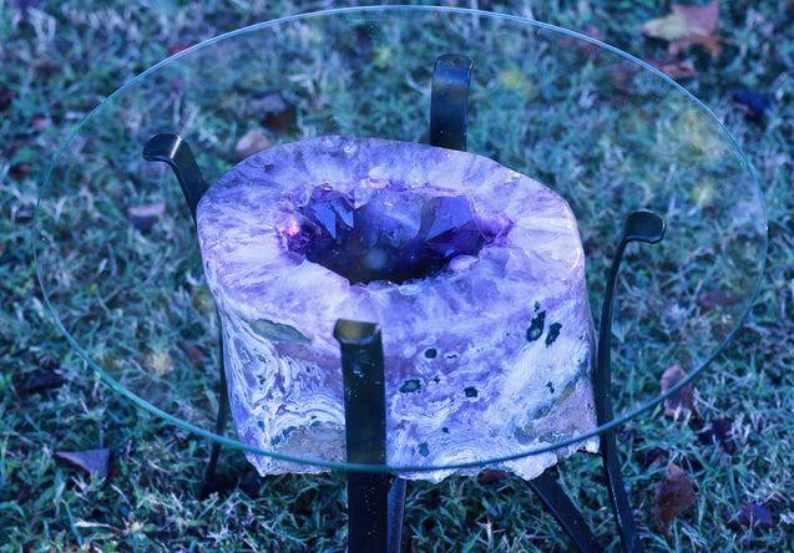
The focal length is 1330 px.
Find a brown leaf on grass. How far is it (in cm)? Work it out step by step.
Location: (672, 497)
Endpoints: (662, 532), (682, 471)
Apparent size = √((682 - 662)² + (532 - 471)²) = 64 px
Real size ≈ 4.9 cm
Distance = focal length · real size / apparent size = 1330 · 4.9 / 64 = 101.8 cm
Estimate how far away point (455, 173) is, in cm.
90.7
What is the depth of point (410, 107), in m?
1.339
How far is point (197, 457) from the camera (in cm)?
105.6
